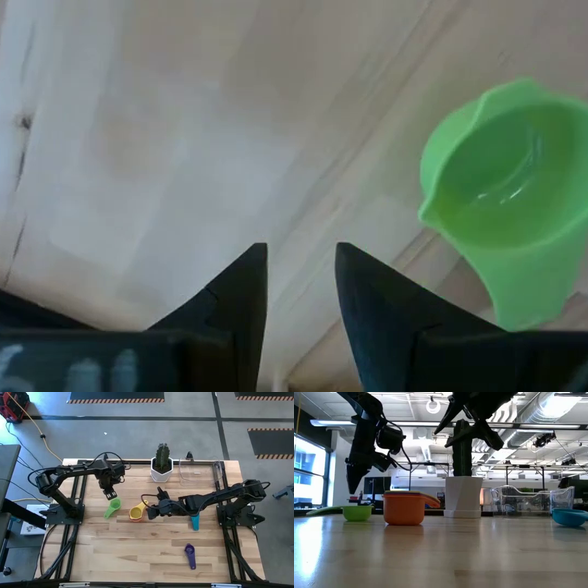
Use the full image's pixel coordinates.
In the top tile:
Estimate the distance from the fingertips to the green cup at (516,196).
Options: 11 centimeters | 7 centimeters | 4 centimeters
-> 11 centimeters
